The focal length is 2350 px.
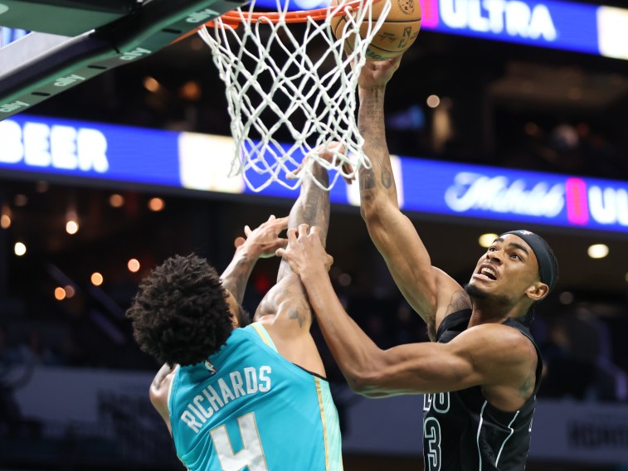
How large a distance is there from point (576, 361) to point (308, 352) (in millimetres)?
21102

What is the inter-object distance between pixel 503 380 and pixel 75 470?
15.2m

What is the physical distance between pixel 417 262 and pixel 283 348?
63.3 inches

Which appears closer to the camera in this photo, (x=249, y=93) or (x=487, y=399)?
(x=487, y=399)

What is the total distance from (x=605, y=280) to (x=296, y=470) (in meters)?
31.5

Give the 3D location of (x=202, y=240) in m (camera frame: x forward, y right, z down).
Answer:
(29.52, -1.41, 0.07)

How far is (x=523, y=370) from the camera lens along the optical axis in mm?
6974

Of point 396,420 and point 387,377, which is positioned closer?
point 387,377

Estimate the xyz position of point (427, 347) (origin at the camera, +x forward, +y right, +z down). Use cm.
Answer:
(680, 33, 33)

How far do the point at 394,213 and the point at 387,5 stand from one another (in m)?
0.73

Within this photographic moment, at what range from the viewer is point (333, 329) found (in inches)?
262

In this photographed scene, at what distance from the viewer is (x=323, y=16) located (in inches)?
333

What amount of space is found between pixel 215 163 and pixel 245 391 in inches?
684

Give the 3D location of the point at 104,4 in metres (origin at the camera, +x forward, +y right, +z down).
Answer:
(5.58, -0.50, -0.55)

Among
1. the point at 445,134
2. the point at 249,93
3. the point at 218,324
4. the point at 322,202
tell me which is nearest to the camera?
the point at 218,324

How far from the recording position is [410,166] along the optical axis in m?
25.9

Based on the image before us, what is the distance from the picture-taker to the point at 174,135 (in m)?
23.5

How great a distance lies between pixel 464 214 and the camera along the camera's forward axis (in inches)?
1021

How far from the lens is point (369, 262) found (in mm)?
32235

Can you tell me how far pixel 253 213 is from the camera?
30465 mm

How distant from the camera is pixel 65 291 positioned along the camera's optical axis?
2805cm

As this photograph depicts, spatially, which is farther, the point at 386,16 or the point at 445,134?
the point at 445,134

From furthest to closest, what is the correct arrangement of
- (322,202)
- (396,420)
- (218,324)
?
(396,420)
(322,202)
(218,324)
